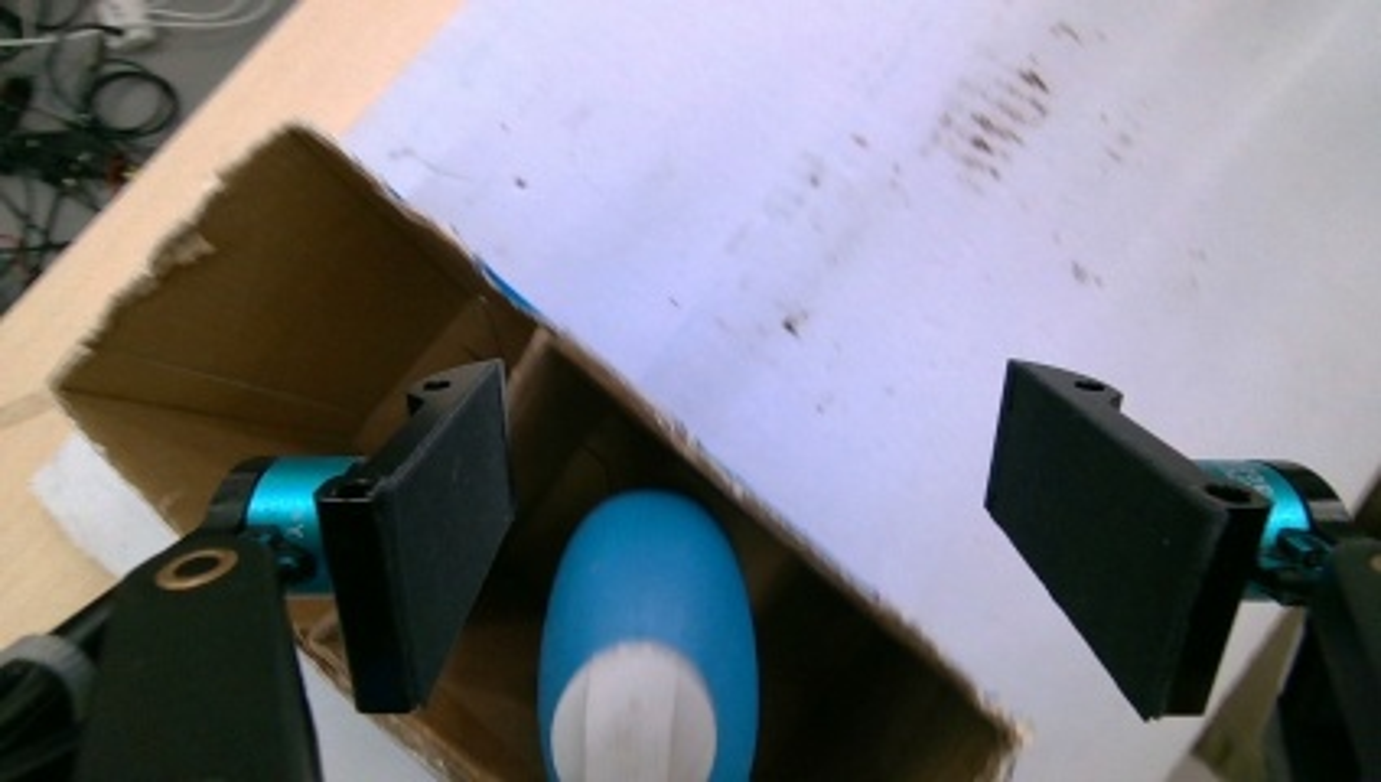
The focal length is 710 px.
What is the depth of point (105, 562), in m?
0.360
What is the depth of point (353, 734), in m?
0.321
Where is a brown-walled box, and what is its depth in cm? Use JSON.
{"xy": [210, 356], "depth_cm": 23.1}
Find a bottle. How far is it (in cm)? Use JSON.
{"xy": [653, 614], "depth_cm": 15.6}
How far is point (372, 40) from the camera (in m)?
0.393
